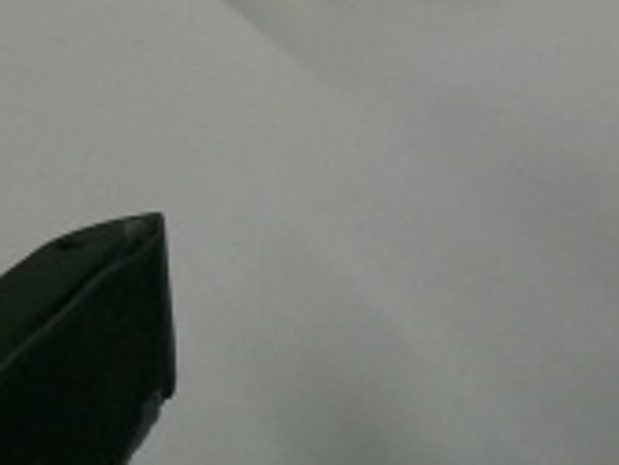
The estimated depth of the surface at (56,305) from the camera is 74 mm.
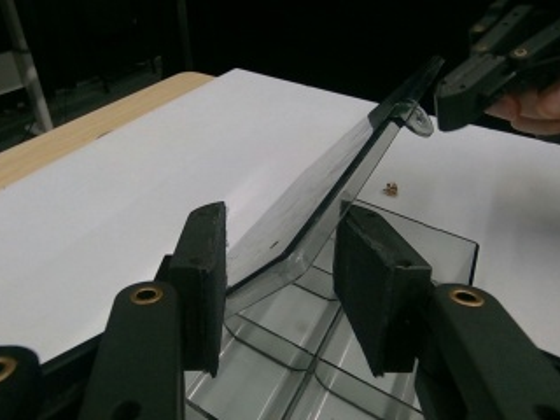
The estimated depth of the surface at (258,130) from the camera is 453 mm.
